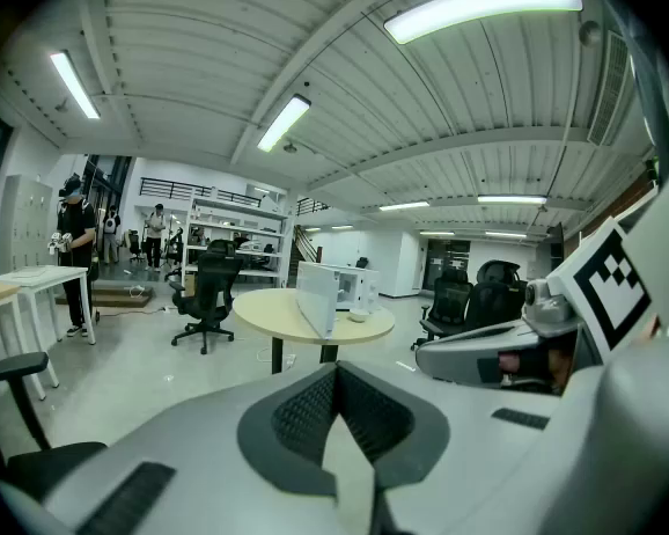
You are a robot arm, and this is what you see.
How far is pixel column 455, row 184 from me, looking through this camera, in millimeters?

That's 2996 millimeters.

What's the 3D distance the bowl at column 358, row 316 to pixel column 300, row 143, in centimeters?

Somewhere around 271.6 centimeters.

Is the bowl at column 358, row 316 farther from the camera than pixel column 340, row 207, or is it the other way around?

Pixel column 340, row 207 is more distant.

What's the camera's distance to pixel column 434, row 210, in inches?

The camera is 172.7 inches from pixel column 434, row 210.

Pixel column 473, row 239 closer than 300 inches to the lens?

yes

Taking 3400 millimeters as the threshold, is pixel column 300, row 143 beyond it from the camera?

no

